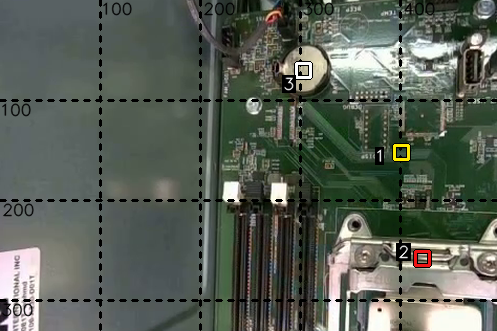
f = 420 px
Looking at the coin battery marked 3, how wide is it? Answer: Approximately 21 millimeters.
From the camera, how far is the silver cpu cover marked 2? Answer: About 157 millimeters.
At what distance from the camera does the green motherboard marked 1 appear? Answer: Somewhere near 165 millimeters.
